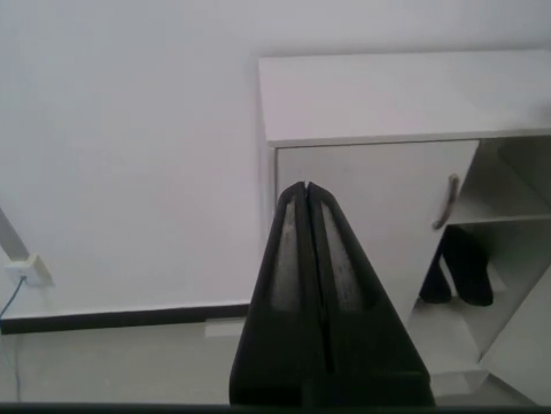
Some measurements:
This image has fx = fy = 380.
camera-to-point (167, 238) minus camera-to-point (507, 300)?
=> 114 mm farther.
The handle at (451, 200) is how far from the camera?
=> Around 470 mm.
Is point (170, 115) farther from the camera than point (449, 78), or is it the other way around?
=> That's point (170, 115).
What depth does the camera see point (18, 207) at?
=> The camera is 757 mm from point (18, 207).
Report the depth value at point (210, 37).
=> About 582 mm from the camera.
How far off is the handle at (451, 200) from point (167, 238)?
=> approx 598 mm
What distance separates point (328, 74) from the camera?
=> It's 510 mm away.
